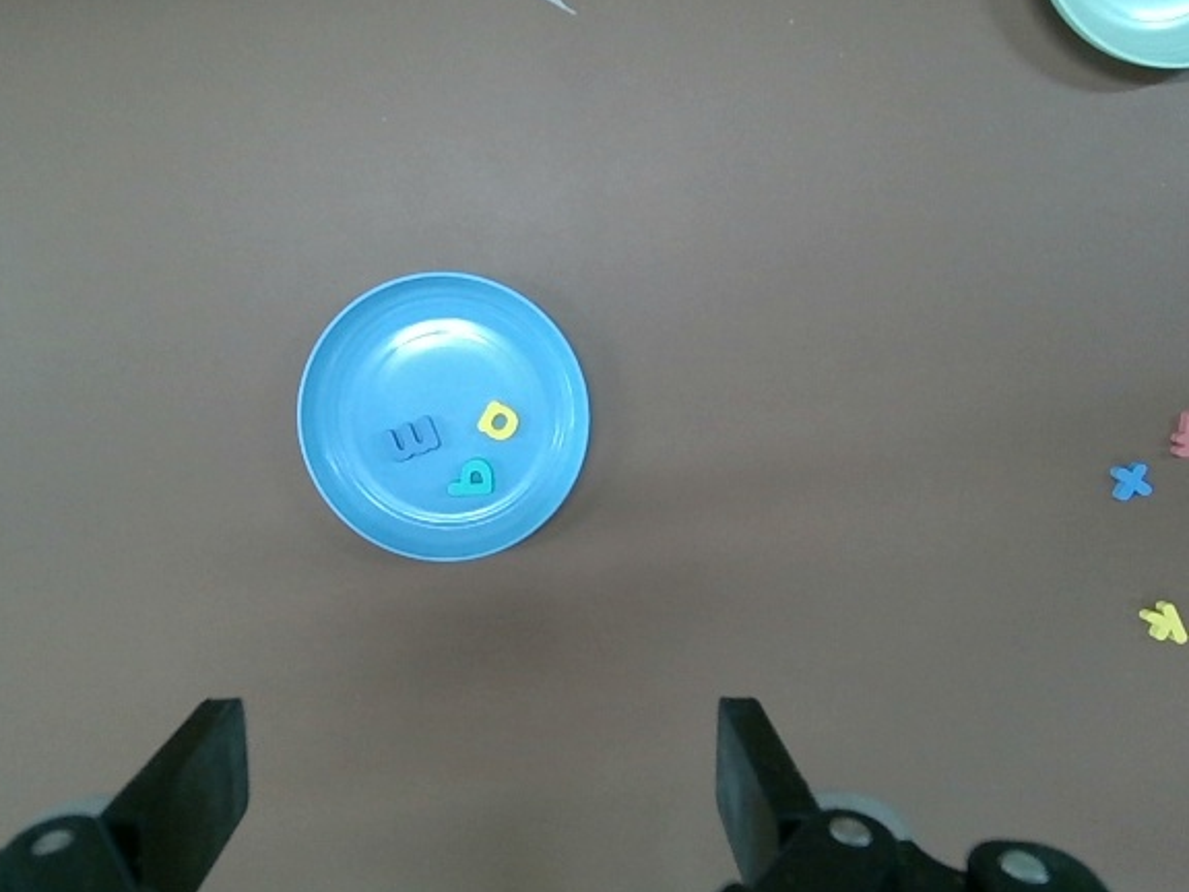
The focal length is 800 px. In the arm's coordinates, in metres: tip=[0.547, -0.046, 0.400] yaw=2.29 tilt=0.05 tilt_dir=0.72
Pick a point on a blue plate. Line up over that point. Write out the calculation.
Blue plate: pixel (442, 395)
Where the gripper would land: (520, 427)
Offset right in the picture ≈ -0.055 m
Offset up in the picture ≈ 0.023 m
Picture right, in the arm's axes = (cos(yaw), sin(yaw)) = (cos(2.29), sin(2.29)) = (-0.659, 0.752)
Picture up, in the arm's axes = (-sin(yaw), cos(yaw)) = (-0.752, -0.659)
Move = offset right * picture right + offset up * picture up = -0.055 * (-0.659, 0.752) + 0.023 * (-0.752, -0.659) = (0.019, -0.057) m
Goal = tip + move = (0.547, -0.046) + (0.019, -0.057) = (0.566, -0.103) m
Length of the move = sqrt(0.019^2 + (-0.057)^2) = 0.060 m
Lined up before the move (within 0.02 m)? 0.060 >= 0.02, so no
